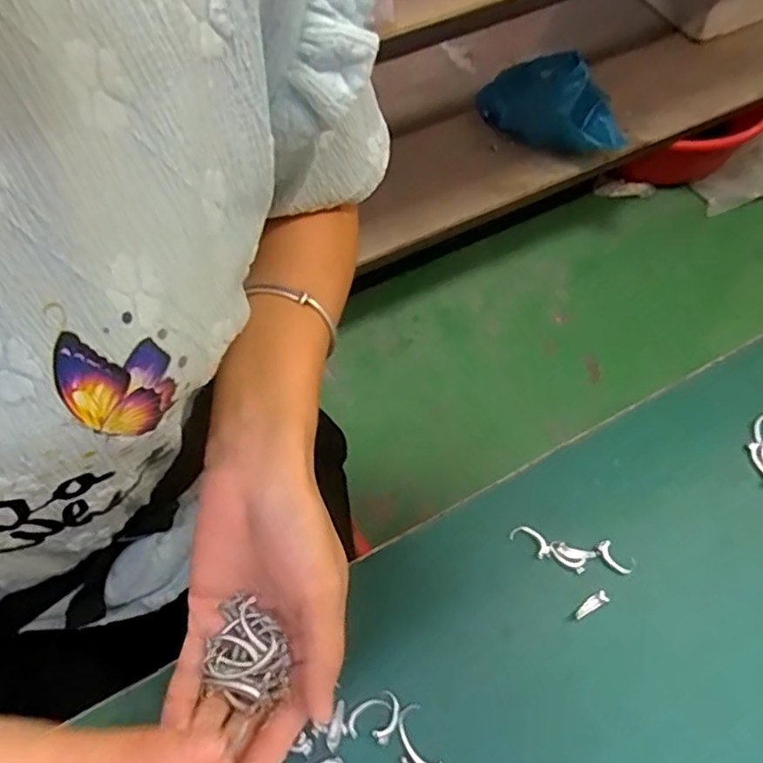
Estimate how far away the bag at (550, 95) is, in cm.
109.2
